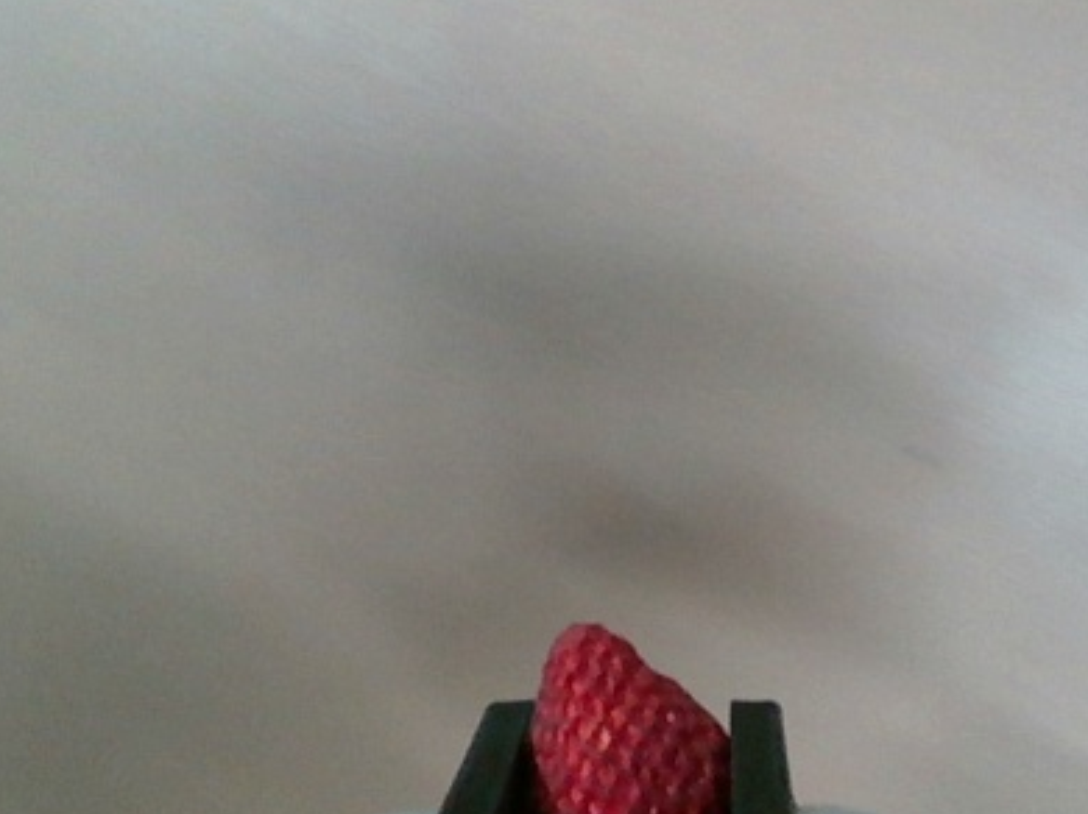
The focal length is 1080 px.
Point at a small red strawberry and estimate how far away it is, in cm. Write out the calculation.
Position in the image: (631, 759)
Edges: (537, 781), (729, 781)
Span in pixels = 729 - 537 = 192 px
True span ~ 2.5 cm
Distance = focal length * true span / span in pixels = 1080 * 2.5 / 192 = 14.1 cm
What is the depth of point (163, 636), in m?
0.275
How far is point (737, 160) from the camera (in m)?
0.247
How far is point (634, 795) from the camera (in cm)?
13.5
